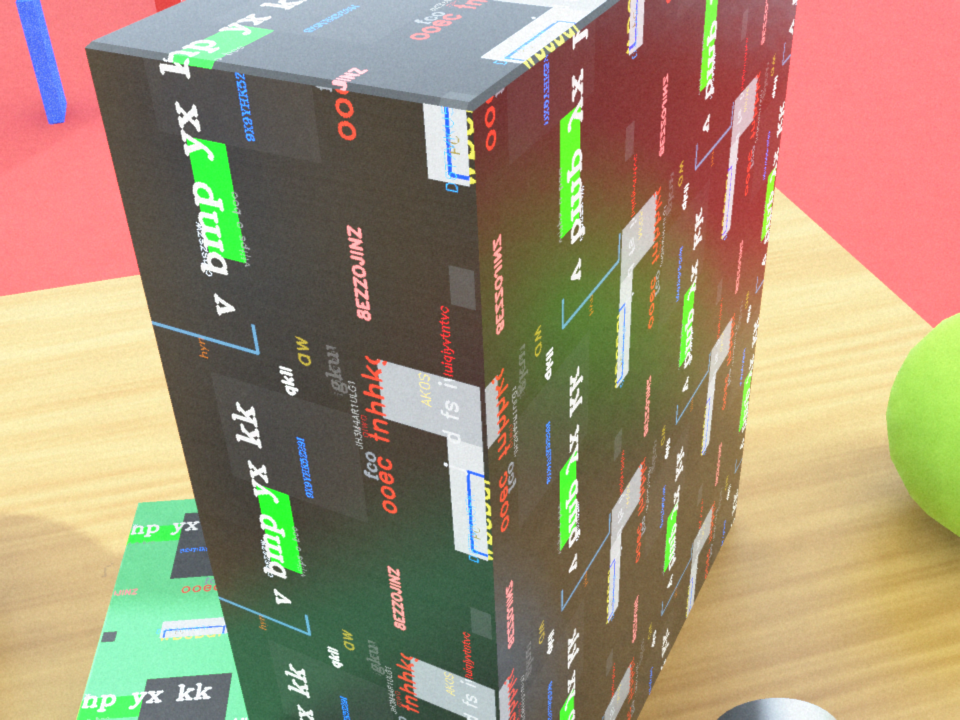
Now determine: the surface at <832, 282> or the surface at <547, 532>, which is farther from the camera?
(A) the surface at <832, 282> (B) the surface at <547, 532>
(A)
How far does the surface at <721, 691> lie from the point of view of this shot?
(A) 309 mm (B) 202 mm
(A)
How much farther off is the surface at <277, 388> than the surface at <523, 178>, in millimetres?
27 mm
